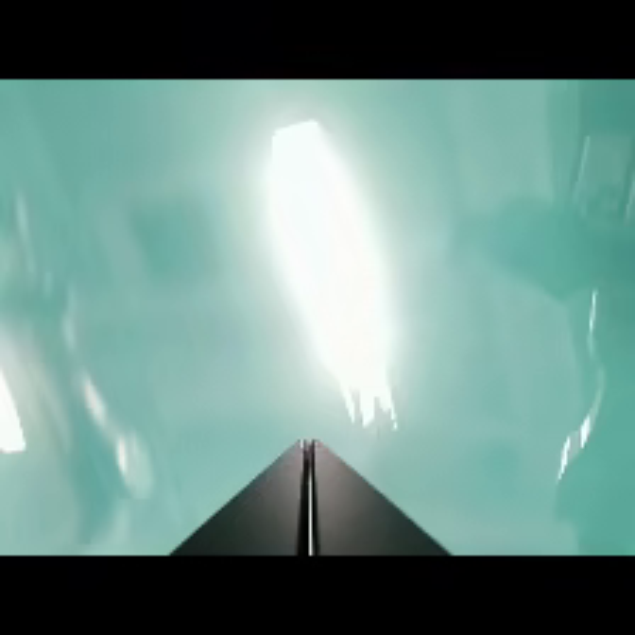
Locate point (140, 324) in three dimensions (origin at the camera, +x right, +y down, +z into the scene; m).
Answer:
(-0.071, -0.015, 0.339)

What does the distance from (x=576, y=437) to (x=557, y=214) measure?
10.1 cm

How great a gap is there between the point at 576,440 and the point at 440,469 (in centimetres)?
6.3

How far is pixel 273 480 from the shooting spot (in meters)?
0.164

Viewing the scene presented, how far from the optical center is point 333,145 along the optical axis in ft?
0.916

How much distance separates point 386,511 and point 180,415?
0.219 meters

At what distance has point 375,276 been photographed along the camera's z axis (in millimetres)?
294

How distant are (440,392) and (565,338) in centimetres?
5.9

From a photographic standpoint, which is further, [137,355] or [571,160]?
[137,355]

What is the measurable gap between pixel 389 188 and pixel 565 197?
0.069 metres

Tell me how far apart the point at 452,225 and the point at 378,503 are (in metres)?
0.161

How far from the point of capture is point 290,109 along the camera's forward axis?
0.280m

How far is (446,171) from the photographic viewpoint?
0.877 ft

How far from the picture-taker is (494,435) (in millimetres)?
303

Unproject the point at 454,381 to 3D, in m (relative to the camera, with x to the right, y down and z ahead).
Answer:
(0.083, 0.013, 0.300)

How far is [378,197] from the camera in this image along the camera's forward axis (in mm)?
281

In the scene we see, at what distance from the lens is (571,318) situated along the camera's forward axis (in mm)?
272

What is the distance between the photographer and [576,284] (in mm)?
266

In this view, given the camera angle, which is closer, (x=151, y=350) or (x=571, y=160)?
(x=571, y=160)

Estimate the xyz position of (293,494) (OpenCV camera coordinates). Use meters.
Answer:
(0.004, 0.034, 0.155)
